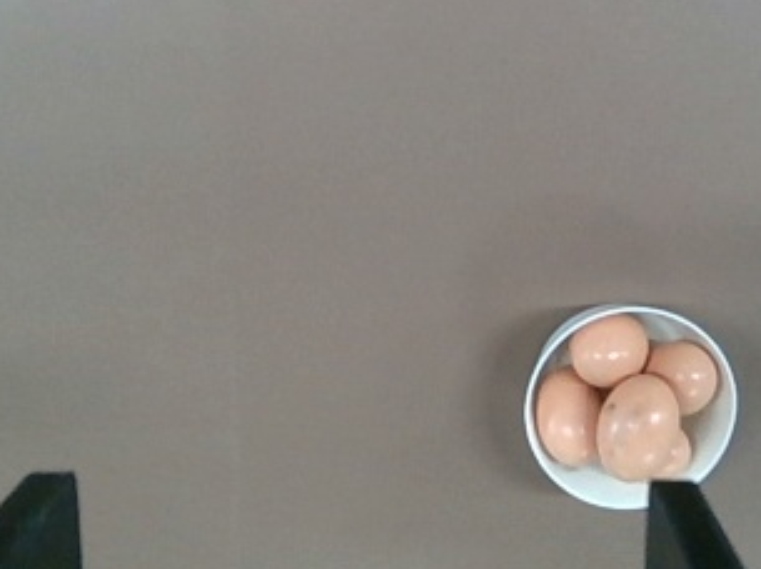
**Question:** the tan-orange egg at 637,430, width
Roughly is fine.
**Answer:** 43mm.

**Question:** How far is the bowl from me, looking through this camera? Roughly is fine.
**Answer:** 551mm.

**Question:** Could you estimate how far the tan-orange egg at 637,430 is from the camera? Roughly is fine.
**Answer:** 510mm.

